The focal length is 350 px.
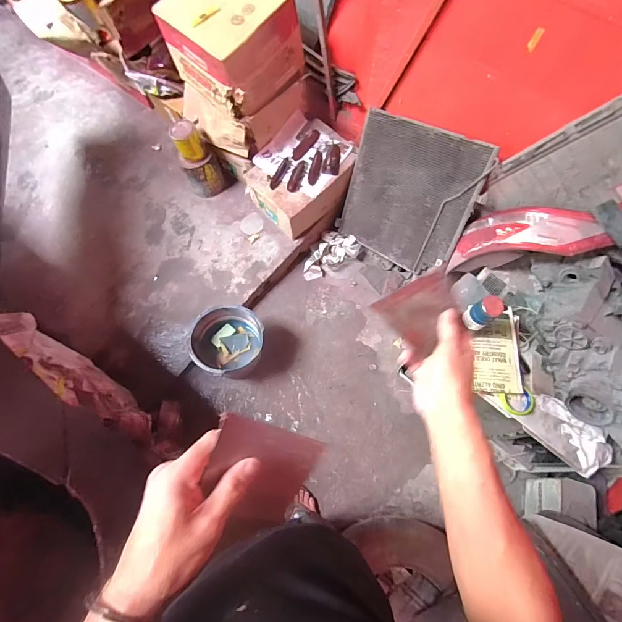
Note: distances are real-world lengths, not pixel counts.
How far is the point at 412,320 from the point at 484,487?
0.688ft

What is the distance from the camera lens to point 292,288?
1.61m

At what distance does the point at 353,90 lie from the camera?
1.36m

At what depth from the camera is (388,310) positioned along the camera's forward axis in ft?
1.56

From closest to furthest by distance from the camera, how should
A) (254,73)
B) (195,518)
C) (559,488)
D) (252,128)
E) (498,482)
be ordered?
(195,518) → (498,482) → (559,488) → (254,73) → (252,128)

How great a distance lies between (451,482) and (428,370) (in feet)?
0.43

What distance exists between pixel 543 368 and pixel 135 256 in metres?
1.63

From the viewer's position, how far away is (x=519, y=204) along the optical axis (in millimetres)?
1167

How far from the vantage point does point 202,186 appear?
154.9 cm

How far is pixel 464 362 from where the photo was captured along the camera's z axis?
17.04 inches

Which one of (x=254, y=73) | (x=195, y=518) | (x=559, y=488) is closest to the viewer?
(x=195, y=518)

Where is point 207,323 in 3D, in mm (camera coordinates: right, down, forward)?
(-388, 49, 1330)

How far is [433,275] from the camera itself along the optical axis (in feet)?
1.68

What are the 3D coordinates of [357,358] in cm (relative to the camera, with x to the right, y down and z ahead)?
(19.8, 20.1, 146.7)

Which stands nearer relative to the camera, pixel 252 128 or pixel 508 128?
pixel 508 128

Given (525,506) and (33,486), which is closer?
(33,486)

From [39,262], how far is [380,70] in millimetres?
1590

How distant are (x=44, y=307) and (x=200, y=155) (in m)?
0.90

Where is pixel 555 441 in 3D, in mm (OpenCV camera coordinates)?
(714, 383, 1008)

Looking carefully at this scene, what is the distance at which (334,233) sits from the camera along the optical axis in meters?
1.66

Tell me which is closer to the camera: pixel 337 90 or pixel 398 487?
pixel 398 487

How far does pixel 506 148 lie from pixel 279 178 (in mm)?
814

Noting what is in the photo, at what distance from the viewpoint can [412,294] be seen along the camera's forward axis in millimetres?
490
